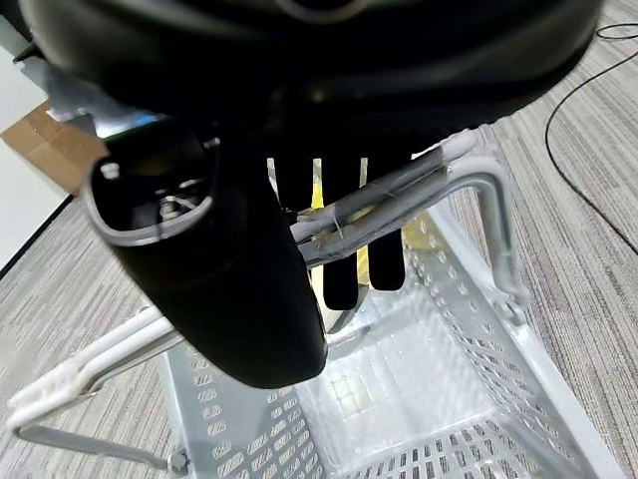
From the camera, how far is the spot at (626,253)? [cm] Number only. 60.1
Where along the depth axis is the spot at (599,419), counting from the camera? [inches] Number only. 18.7
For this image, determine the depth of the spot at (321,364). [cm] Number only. 9.3
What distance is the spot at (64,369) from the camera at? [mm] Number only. 127
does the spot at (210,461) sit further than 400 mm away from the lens no
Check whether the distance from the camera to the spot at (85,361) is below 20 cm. yes
